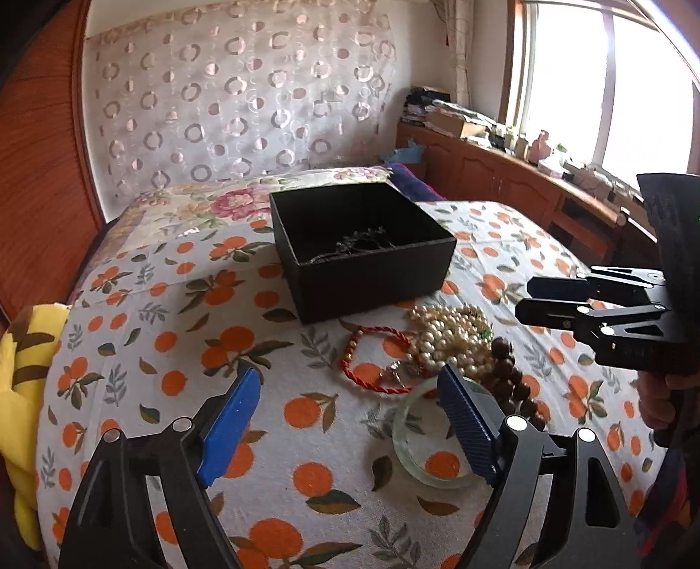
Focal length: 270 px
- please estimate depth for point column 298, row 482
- Approx. 0.12 m
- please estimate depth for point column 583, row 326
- Approx. 0.12 m
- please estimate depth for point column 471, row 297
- Approx. 0.24 m
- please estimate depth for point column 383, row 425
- Approx. 0.14 m
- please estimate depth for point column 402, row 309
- Approx. 0.22 m
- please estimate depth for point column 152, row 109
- Approx. 1.21 m
